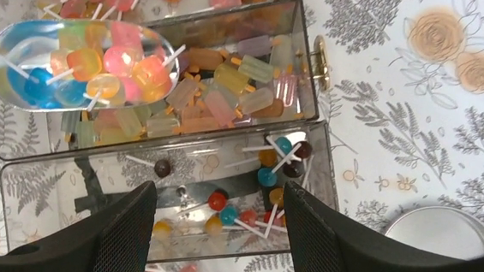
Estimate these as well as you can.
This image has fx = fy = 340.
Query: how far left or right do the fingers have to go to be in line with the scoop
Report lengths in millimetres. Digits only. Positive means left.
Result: +105
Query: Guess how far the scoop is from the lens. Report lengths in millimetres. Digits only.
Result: 200
